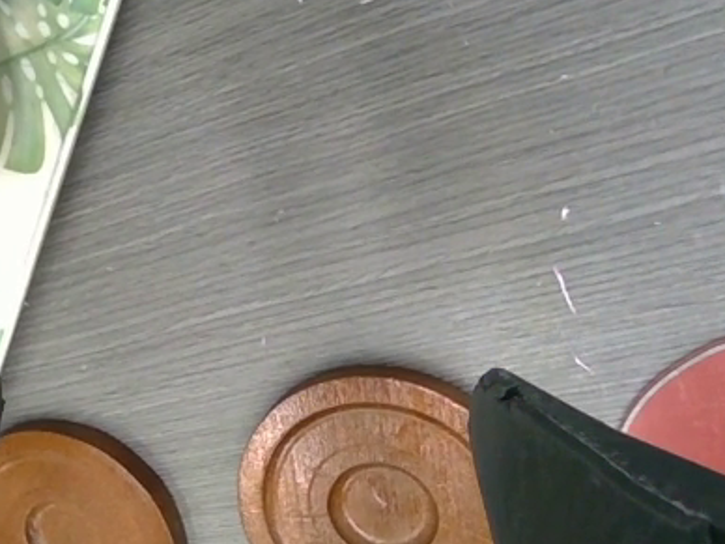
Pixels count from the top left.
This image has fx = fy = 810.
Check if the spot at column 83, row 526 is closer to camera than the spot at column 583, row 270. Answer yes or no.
no
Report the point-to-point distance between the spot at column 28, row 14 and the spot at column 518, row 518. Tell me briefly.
Around 0.243 m, point to point.
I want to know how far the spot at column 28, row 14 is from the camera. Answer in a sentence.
The camera is 0.275 m from the spot at column 28, row 14.
